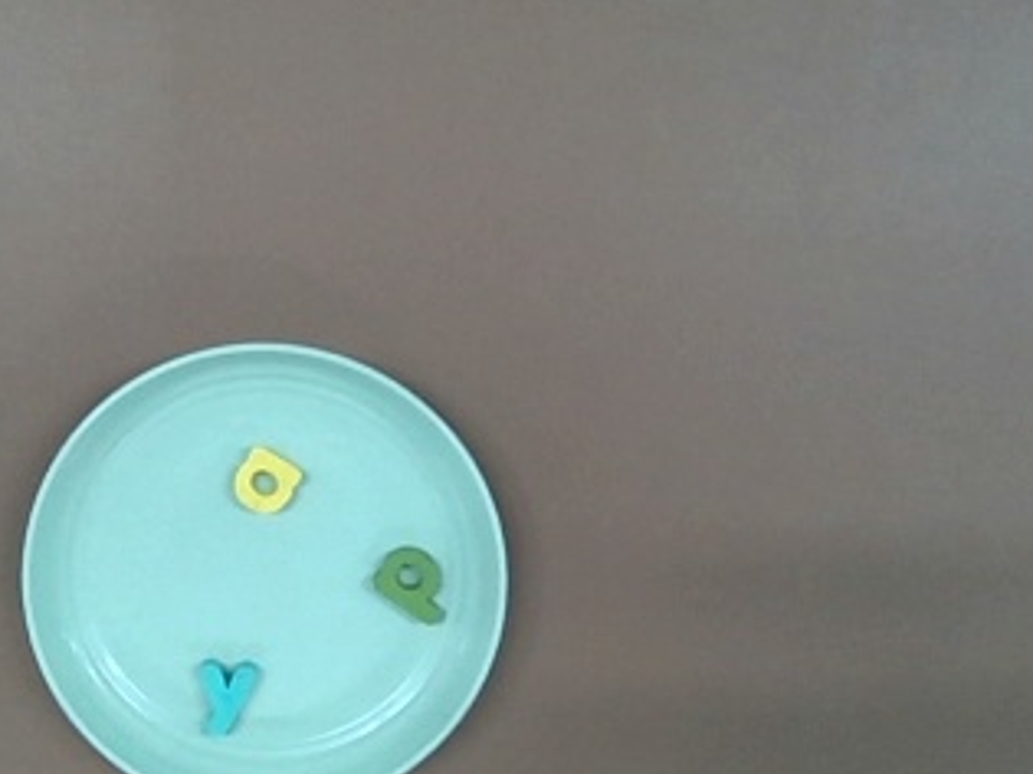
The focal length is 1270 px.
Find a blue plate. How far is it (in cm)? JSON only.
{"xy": [260, 539], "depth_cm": 53.8}
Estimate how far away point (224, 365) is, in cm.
51.6
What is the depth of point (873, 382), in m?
0.533
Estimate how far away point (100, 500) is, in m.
0.531
